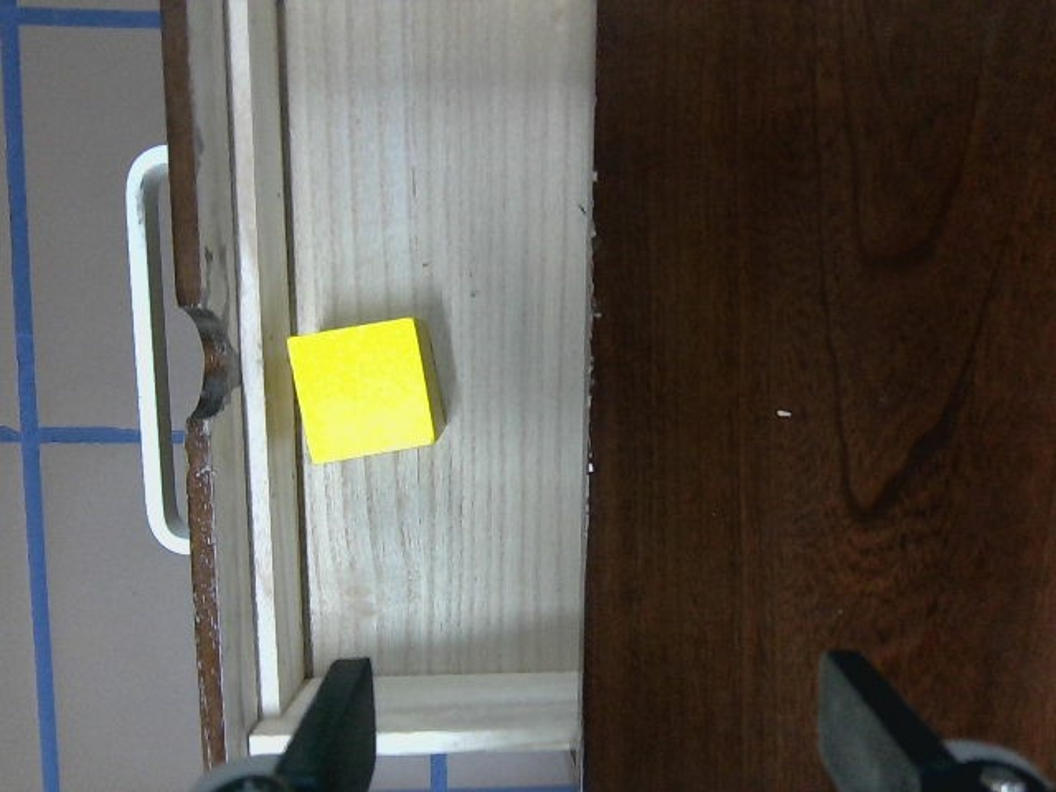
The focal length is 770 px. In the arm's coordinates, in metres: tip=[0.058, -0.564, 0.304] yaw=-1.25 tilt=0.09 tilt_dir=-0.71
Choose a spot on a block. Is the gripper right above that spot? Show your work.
Block: at (365, 380)
Spot straight below the gripper: (530, 501)
Error right in the image ≈ -0.065 m
Error up in the image ≈ 0.057 m
Image right, in the arm's axes = (cos(yaw), sin(yaw)) = (cos(-1.25), sin(-1.25)) = (0.315, -0.949)
Image up, in the arm's axes = (-sin(yaw), cos(yaw)) = (0.949, 0.315)
Move = error right * image right + error up * image up = -0.065 * (0.315, -0.949) + 0.057 * (0.949, 0.315) = (0.034, 0.080) m
Target = tip + move = (0.058, -0.564) + (0.034, 0.080) = (0.092, -0.484) m
Length of the move = sqrt(0.034^2 + 0.080^2) = 0.087 m
Lined up (within 0.02 m)? 0.087 >= 0.02, so no
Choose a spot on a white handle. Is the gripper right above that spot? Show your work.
White handle: at (149, 172)
Spot straight below the gripper: (530, 501)
Error right in the image ≈ -0.147 m
Error up in the image ≈ 0.139 m
Image right, in the arm's axes = (cos(yaw), sin(yaw)) = (cos(-1.25), sin(-1.25)) = (0.315, -0.949)
Image up, in the arm's axes = (-sin(yaw), cos(yaw)) = (0.949, 0.315)
Move = error right * image right + error up * image up = -0.147 * (0.315, -0.949) + 0.139 * (0.949, 0.315) = (0.086, 0.183) m
Target = tip + move = (0.058, -0.564) + (0.086, 0.183) = (0.144, -0.381) m
Length of the move = sqrt(0.086^2 + 0.183^2) = 0.202 m
Lined up (within 0.02 m)? 0.202 >= 0.02, so no
